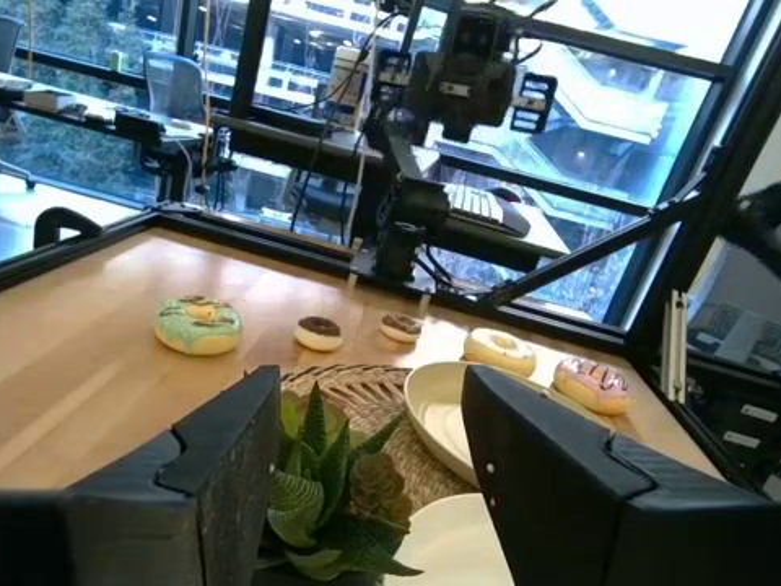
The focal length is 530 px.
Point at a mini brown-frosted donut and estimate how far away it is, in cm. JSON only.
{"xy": [318, 332], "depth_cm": 55.8}
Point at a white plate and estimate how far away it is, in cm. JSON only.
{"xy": [451, 544], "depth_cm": 31.1}
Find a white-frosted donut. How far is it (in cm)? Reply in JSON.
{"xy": [495, 349], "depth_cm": 46.2}
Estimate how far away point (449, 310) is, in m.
0.772
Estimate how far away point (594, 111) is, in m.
2.867
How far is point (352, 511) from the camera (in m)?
0.216
